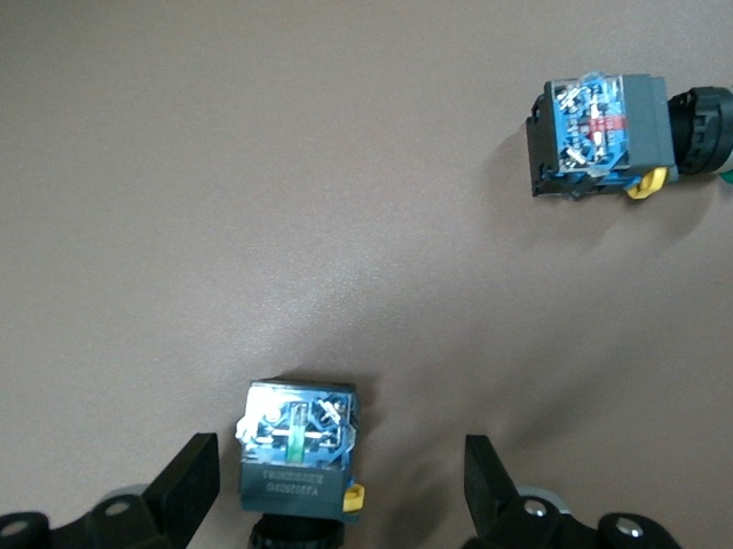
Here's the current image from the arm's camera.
Q1. Nearer to camera: the black-bodied button at (299, 453), or the spot at (95, 69)?
A1. black-bodied button at (299, 453)

Q2. Estimate depth: the spot at (479, 133). (Unit: centimetres) Digits only.
A2. 17.5

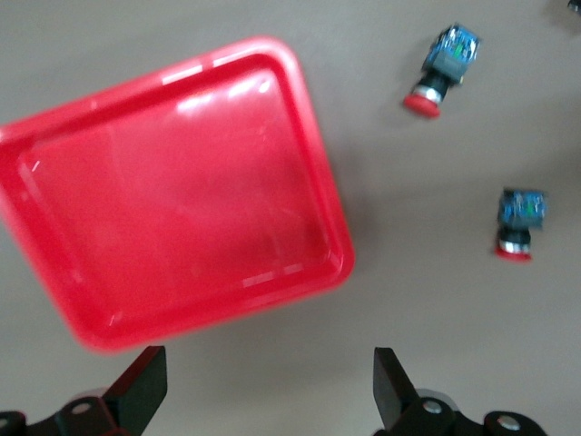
Q3. Nearer to camera: the spot at (39, 411), or the spot at (528, 175)?
A3. spot at (528, 175)

Q4. Estimate depth: the red tray at (172, 191). (Unit: centimetres) Digits only.
A4. 37.6

